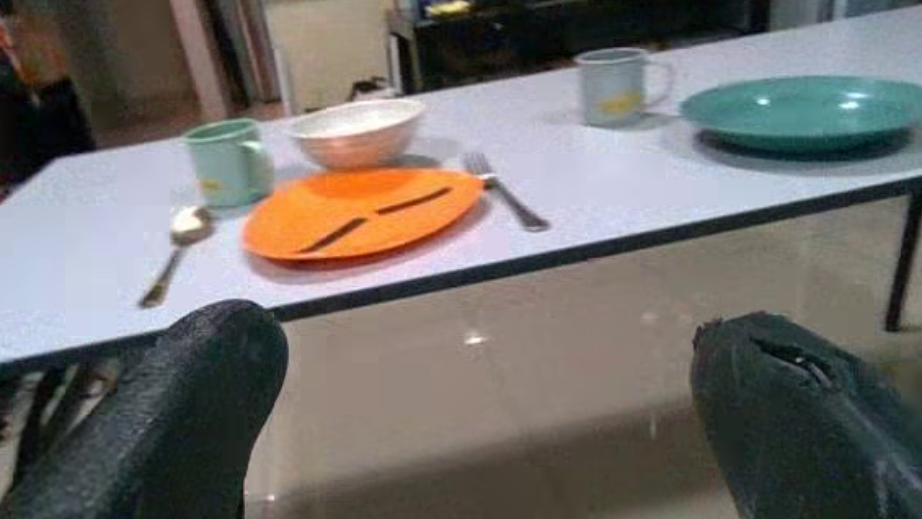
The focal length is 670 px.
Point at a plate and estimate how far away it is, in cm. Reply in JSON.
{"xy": [403, 206], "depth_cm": 60.2}
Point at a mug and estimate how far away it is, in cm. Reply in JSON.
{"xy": [229, 157], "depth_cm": 65.7}
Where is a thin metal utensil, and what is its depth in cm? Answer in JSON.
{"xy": [193, 222], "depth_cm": 61.2}
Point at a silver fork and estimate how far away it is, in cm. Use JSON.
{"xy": [475, 162], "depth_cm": 69.2}
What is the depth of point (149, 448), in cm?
6.4
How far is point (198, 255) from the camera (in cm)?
58.6
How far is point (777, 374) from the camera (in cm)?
7.9
